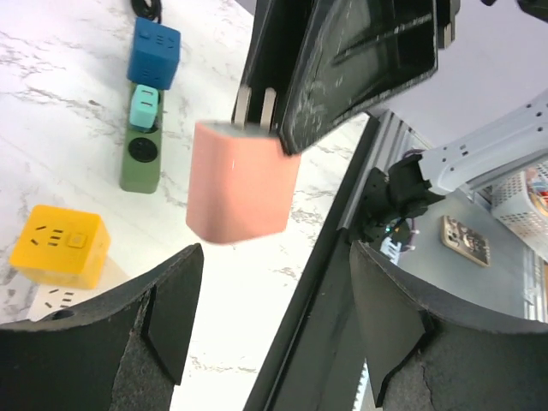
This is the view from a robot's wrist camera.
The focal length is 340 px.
### Sweeping right in the camera image, does the gripper travel away from or toward the yellow socket block at (62, 247)?
away from

### The yellow socket block at (62, 247) would end up on which side, left or right, if the picture were turned through 180°?
right

